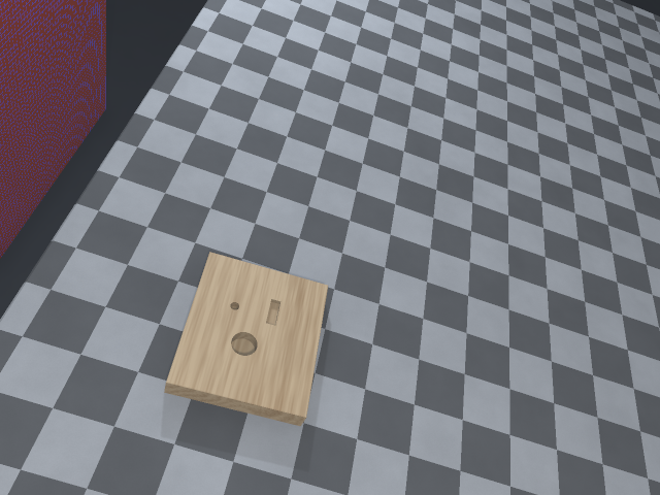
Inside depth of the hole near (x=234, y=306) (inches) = 0.3 in
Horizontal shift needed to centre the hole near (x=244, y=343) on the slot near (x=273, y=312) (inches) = 1.5 in
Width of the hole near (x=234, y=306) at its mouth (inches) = 0.3 in
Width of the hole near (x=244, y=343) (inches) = 0.8 in
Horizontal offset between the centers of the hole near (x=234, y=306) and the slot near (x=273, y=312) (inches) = 1.2 in
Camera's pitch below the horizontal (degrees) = 49°
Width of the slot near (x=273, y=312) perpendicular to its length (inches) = 0.3 in
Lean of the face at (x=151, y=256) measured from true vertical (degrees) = 90°
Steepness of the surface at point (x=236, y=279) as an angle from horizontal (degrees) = 0°
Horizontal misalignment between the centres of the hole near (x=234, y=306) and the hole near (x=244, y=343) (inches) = 1.3 in
